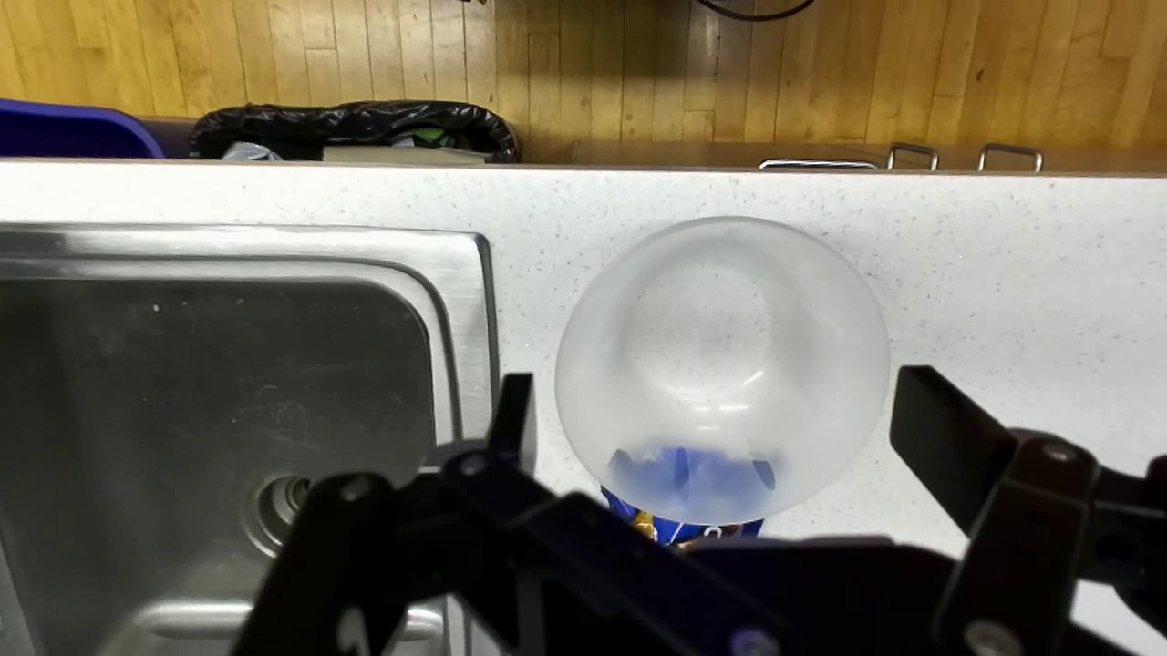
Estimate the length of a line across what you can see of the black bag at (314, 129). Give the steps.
Real span ≈ 36.3 cm
Endpoints: (193, 128), (512, 132)
Span in pixels = sqrt((512 - 193)^2 + (132 - 128)^2) = 319 px
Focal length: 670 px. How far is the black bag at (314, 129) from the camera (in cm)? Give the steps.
Distance from the camera = focal length * real span / span in pixels = 670 * 36.3 / 319 = 76.2 cm
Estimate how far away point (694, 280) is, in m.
0.467
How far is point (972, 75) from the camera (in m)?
1.246
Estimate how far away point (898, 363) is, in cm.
49.9
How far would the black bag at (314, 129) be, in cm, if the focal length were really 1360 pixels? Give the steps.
Distance from the camera = focal length * real span / span in pixels = 1360 * 36.3 / 319 = 154.8 cm
